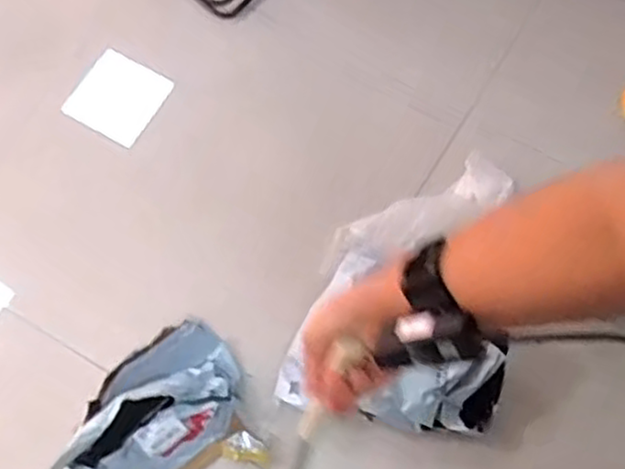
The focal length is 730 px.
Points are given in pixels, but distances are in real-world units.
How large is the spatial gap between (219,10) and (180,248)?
1.892 ft

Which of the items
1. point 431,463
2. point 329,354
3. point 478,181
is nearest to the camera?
point 329,354

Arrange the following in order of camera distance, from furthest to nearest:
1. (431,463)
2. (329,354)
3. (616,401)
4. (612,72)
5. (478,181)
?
1. (612,72)
2. (478,181)
3. (431,463)
4. (616,401)
5. (329,354)

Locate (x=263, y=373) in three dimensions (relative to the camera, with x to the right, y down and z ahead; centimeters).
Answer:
(-9.3, 26.9, 142.6)

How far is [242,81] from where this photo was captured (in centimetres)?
170.0

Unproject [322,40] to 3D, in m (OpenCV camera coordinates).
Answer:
(0.026, -0.435, 1.693)

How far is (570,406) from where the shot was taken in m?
1.162

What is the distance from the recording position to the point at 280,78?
1.690 meters

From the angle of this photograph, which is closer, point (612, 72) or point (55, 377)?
point (55, 377)

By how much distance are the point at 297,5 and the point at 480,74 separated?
0.453 m

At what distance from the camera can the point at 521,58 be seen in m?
1.711

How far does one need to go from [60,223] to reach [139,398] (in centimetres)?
50.2

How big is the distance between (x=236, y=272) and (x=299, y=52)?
1.768ft

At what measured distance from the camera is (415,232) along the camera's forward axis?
1.315 meters

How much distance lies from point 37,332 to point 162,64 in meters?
0.638

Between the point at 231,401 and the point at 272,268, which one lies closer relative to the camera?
the point at 231,401

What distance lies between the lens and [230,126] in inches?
67.87

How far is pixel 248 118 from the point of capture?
1709mm

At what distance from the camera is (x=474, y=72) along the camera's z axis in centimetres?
174.3

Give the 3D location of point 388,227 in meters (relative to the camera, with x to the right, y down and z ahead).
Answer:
(0.137, -0.012, 1.315)

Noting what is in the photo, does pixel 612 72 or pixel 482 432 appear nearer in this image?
pixel 482 432

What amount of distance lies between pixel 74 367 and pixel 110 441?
20.1cm

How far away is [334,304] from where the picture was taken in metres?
0.550
